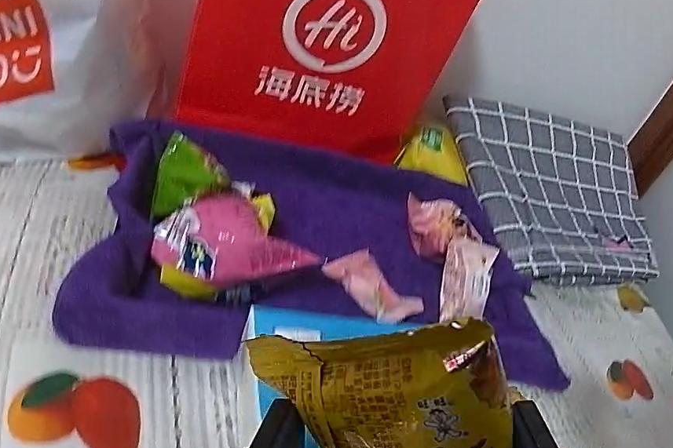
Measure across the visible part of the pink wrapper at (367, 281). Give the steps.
Real span ~ 6.8 cm
Edge pixels: (341, 257), (405, 317)
Apparent span = sqrt((405 - 341)**2 + (317 - 257)**2) = 88 px
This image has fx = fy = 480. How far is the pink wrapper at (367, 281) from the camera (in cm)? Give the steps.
Distance = focal length * real span / apparent span = 480 * 6.8 / 88 = 37.1 cm
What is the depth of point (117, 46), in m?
0.283
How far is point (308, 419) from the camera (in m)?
0.109
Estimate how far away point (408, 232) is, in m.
0.456
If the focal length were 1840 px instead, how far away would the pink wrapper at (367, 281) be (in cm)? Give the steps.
Distance = focal length * real span / apparent span = 1840 * 6.8 / 88 = 142.2 cm
